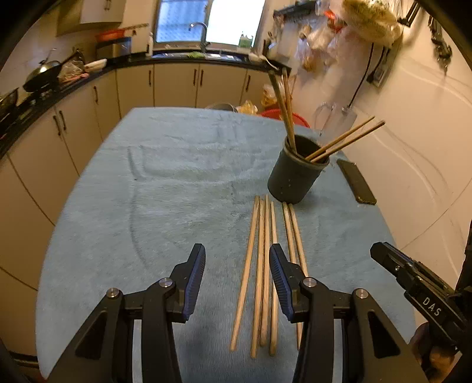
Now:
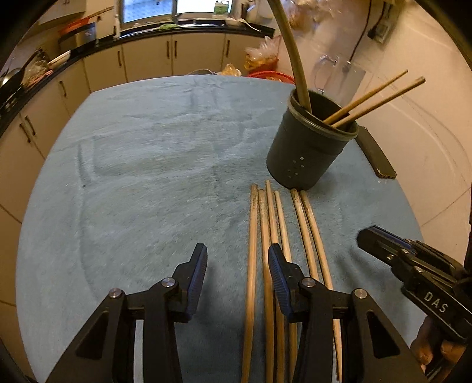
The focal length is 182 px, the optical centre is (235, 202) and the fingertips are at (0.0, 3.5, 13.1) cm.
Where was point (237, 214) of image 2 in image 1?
[244, 212]
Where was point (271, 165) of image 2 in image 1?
[270, 184]
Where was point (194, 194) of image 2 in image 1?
[217, 196]
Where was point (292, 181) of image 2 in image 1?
[283, 196]
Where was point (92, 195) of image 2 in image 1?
[143, 186]
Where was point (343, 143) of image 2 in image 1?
[318, 172]
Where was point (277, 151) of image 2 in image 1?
[274, 175]
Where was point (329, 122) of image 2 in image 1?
[309, 158]
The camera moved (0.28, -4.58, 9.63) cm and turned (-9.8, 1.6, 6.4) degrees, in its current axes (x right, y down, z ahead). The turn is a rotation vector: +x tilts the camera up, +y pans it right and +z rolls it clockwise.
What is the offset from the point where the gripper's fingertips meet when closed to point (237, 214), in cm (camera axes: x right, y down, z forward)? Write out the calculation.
Same point in image 1: (244, 212)
Lens distortion: small
Corrected for the turn = (244, 212) rotated by (9.8, -1.6, -6.4) degrees = (238, 180)
Shift in y = 180 - 214 = -34 px
Pixels from centre = 180 - 202 = -22 px
Depth = (focal length * move down - pixels from centre * move ahead) / shift = (182 * (-4.58) - (-22) * 9.63) / (-34) = (-833.56 - (-211.86)) / (-34) = -621.7 / (-34) = 18.3 cm
Right of the camera = (x - centre x) * depth / focal length = (237 - 235) * 18.3 / 182 = 0.2 cm
Down from the camera = (y - centre y) * depth / focal length = (214 - 202) * 18.3 / 182 = 1.2 cm
From the fingertips = (right, down, depth) - fingertips = (0.2, 1.2, 18.3) - (0.0, 3.5, 13.1) = (0.2, -2.3, 5.2) cm
Would the fingertips close on that exact spot? no
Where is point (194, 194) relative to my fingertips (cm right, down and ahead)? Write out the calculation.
Same point in image 1: (217, 196)
Lens distortion: small
Corrected for the turn = (217, 196) rotated by (9.8, -1.6, -6.4) degrees = (209, 167)
Shift in y = 167 - 194 = -27 px
Pixels from centre = 167 - 202 = -35 px
Depth = (focal length * move down - pixels from centre * move ahead) / shift = (182 * (-4.58) - (-35) * 9.63) / (-27) = (-833.56 - (-337.05)) / (-27) = -496.51 / (-27) = 18.4 cm
Right of the camera ~ -4.3 cm
Down from the camera ~ -0.9 cm
From the fingertips = (right, down, depth) - fingertips = (-4.3, -0.9, 18.4) - (0.0, 3.5, 13.1) = (-4.3, -4.4, 5.3) cm
Would the fingertips close on that exact spot? no
